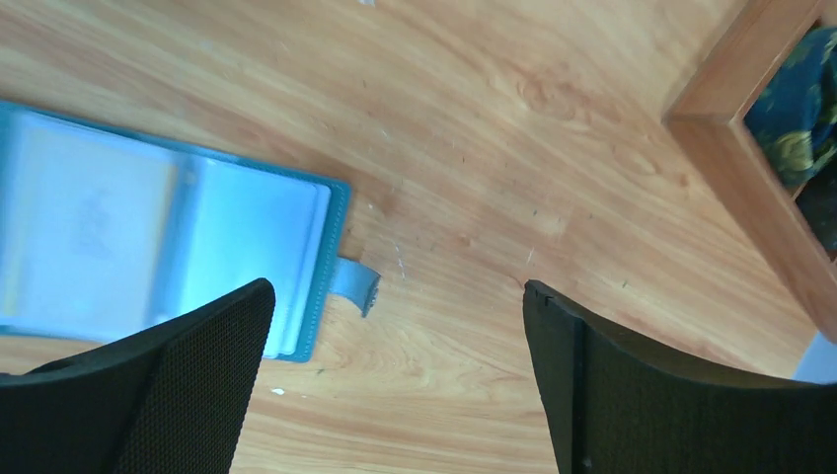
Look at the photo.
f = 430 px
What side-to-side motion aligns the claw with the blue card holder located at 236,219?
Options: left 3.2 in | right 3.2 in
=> left 3.2 in
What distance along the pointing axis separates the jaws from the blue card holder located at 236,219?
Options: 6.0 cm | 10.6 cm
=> 6.0 cm
